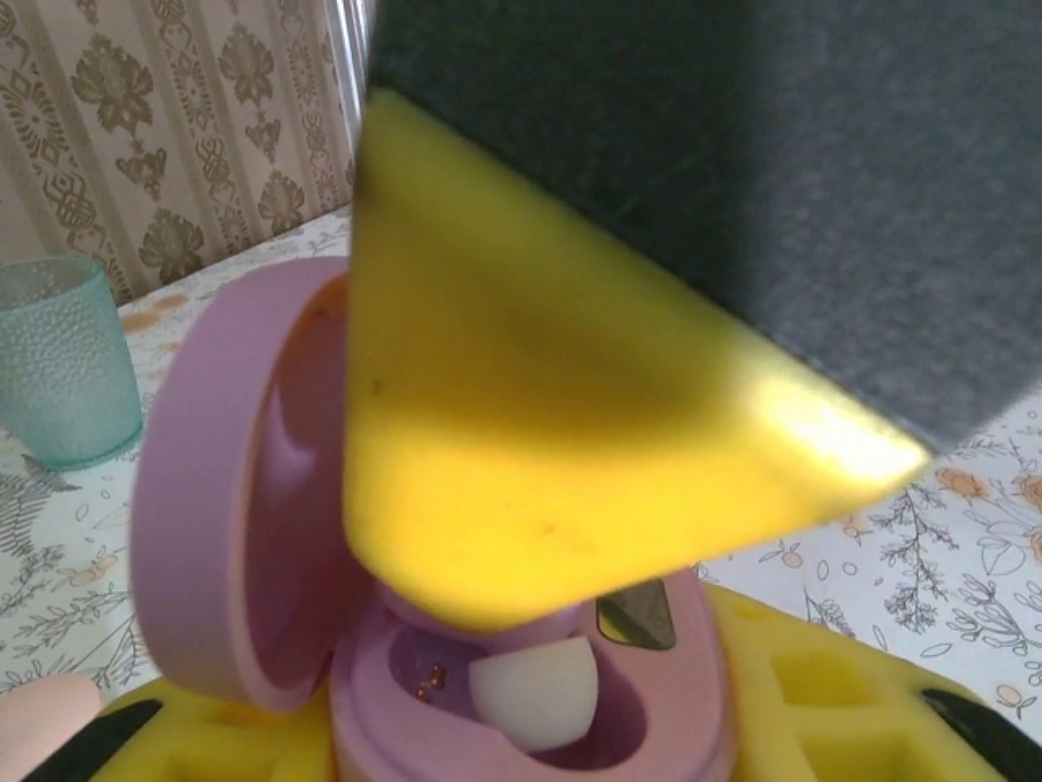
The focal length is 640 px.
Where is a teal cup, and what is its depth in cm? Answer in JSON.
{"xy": [57, 360], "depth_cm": 30.7}
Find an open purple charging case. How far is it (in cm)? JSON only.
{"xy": [691, 704], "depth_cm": 5.5}
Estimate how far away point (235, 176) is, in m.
0.627
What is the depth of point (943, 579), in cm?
25.7
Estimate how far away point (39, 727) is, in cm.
19.2
